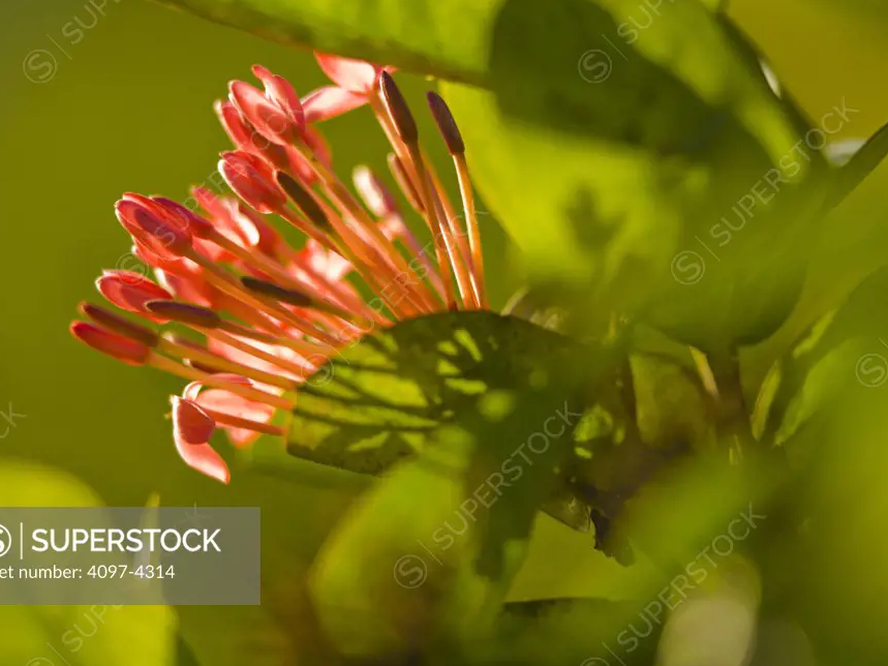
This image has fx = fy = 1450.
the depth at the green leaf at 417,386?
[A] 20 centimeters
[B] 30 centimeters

[A]

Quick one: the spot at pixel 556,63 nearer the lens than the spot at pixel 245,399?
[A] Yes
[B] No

[A]

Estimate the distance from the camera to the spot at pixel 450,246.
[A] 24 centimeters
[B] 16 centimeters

[A]

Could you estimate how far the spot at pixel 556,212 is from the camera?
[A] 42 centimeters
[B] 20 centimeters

[B]

